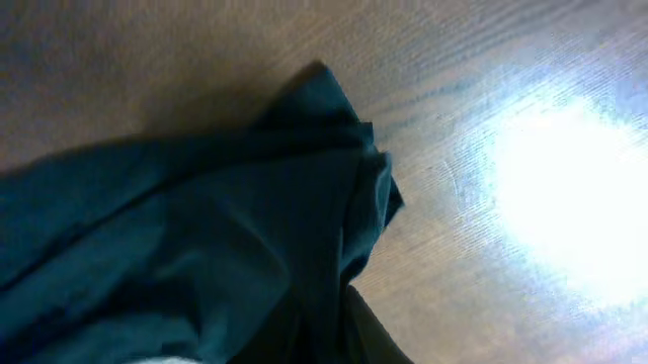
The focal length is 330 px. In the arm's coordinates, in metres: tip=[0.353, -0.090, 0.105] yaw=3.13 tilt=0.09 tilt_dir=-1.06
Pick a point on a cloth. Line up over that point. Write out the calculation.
Cloth: at (204, 243)
Spot straight below the gripper: (330, 174)
Error right in the picture ≈ -0.080 m
Error up in the picture ≈ -0.045 m
Picture right, in the arm's axes = (cos(yaw), sin(yaw)) = (cos(3.13), sin(3.13)) = (-1.000, 0.012)
Picture up, in the arm's axes = (-sin(yaw), cos(yaw)) = (-0.012, -1.000)
Move = error right × picture right + error up × picture up = -0.080 × (-1.000, 0.012) + (-0.045) × (-0.012, -1.000) = (0.081, 0.044) m
New position = tip + move = (0.353, -0.090) + (0.081, 0.044) = (0.434, -0.046) m
Length of the move = √(0.081² + 0.044²) = 0.092 m
Lined up to begin with (within 0.02 m)? 0.092 ≥ 0.02, so no
